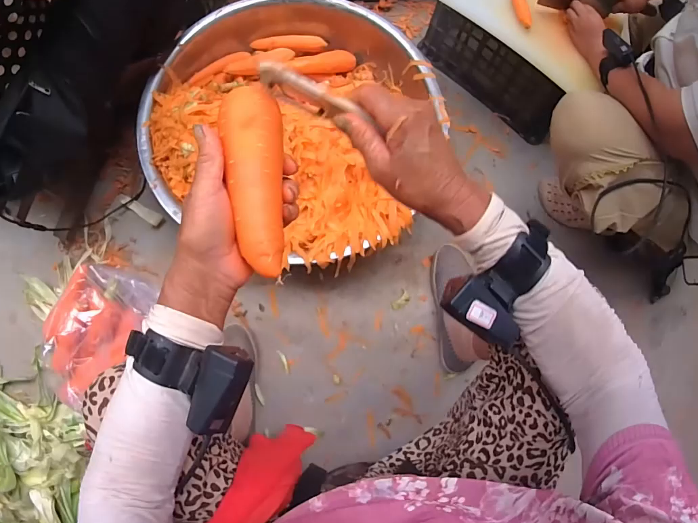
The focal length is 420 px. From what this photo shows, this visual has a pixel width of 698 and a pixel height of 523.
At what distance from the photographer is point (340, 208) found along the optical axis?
2.139 ft

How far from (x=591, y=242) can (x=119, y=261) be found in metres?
1.08

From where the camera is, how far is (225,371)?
10.70 inches

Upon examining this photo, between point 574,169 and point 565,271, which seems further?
point 574,169

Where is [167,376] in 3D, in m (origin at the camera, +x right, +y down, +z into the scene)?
(-0.131, 0.087, 0.279)

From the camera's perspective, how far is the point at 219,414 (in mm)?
279

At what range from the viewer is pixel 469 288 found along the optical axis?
312 millimetres

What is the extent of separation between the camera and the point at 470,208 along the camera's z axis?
1.002 ft

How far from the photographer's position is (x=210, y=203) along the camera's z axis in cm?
28.7

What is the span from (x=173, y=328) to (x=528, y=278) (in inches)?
10.77

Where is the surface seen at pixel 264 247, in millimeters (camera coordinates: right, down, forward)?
(-61, -10, 298)

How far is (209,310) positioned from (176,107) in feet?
1.62

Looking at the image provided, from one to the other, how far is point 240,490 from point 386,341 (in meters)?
0.45

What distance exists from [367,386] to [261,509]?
412 mm

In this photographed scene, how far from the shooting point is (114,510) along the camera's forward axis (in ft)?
0.76

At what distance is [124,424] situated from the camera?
0.866 feet

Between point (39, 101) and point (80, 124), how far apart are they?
82 mm

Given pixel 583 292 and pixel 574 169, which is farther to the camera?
pixel 574 169

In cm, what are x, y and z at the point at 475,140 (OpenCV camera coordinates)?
(29.3, -26.2, 87.6)

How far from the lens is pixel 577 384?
30.2 cm
